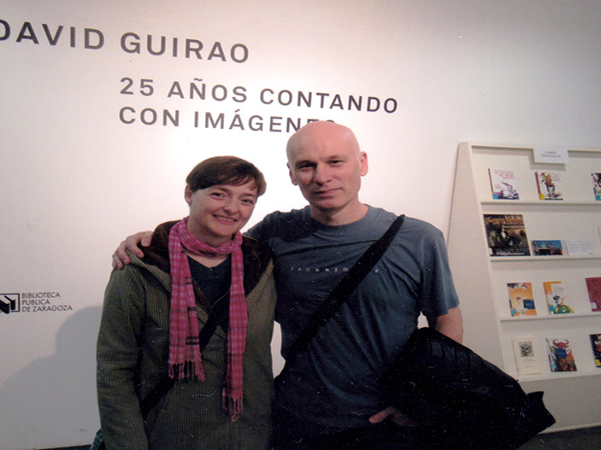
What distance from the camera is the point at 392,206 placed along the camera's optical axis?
263 centimetres

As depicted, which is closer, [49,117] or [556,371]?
[49,117]

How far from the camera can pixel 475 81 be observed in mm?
2693

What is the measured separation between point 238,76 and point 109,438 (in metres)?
1.79

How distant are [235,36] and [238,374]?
1.77 meters

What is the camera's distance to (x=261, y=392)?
1387 mm

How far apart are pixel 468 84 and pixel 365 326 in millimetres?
1955

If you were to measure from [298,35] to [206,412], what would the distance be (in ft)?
6.44

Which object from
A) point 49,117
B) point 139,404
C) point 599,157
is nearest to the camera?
point 139,404

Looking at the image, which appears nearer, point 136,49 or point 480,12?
point 136,49

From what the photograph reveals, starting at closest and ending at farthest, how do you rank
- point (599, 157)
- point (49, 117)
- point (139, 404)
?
point (139, 404), point (49, 117), point (599, 157)

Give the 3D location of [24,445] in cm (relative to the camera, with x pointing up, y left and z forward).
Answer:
(-126, 157, 222)

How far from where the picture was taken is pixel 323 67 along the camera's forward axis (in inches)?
92.2

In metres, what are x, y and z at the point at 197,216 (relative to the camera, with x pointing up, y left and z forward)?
(0.03, 0.33, 1.29)

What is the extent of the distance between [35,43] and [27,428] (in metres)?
2.09

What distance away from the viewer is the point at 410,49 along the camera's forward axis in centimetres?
252

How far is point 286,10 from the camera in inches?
90.1

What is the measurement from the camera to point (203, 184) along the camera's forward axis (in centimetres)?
129

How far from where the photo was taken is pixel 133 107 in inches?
82.8

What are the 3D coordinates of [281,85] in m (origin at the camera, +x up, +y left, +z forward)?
(0.77, 0.11, 2.27)

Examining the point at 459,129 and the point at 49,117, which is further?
the point at 459,129

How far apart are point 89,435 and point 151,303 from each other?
64.9 inches

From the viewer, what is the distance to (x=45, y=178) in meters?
2.05
